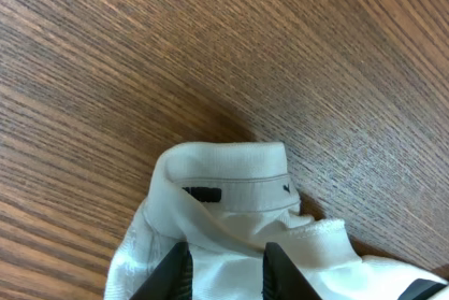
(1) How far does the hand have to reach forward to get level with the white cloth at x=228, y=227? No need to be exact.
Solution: 2cm.
